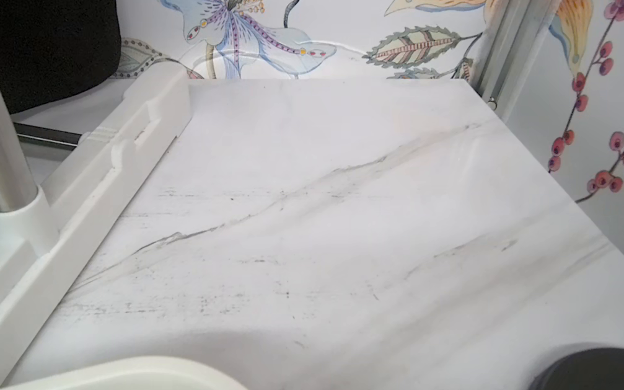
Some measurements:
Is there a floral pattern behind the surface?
Yes, there is a colourful floral pattern behind it.
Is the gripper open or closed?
I can't tell, because no gripper fingers can be clearly made out in this photo.
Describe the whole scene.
A white marble-patterned surface with grey veins fills most of the view and looks mostly bare. A white plastic frame piece with a metal pole runs along the left side, and there are dark objects at the upper left and lower right. Behind and to the right are panels printed with colourful flowers, leaves and berries.
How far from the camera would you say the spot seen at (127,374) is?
around 12.6 cm
